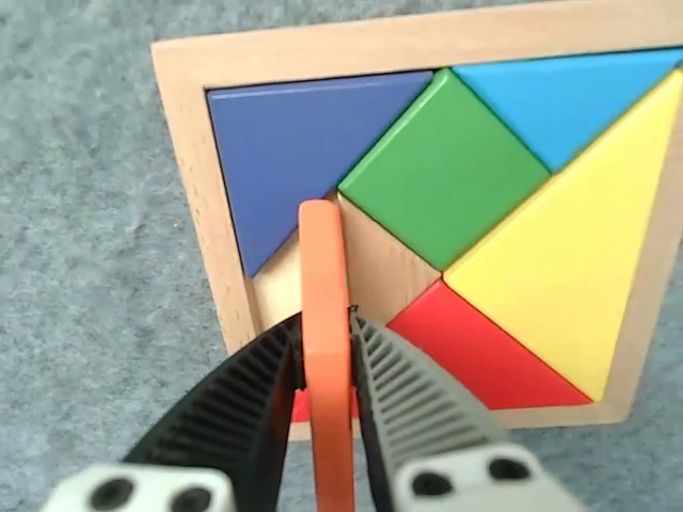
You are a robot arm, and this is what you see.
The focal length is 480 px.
How far is the light blue triangle at [554, 96] located from the red triangle at [486, 352] in cm? Format: JSON
Answer: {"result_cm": 7.0}
Which is at a greater distance from the camera, the square wooden tray at [189, 182] or the red triangle at [486, 352]? Format: JSON
Answer: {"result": "red triangle"}
How wide is the green square at [443, 170], for grasping purposes in cm? Format: JSON
Answer: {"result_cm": 3.5}
Give the depth of the green square at [443, 170] relative to the camera. (Unit: cm) Format: JSON
Answer: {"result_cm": 11.0}
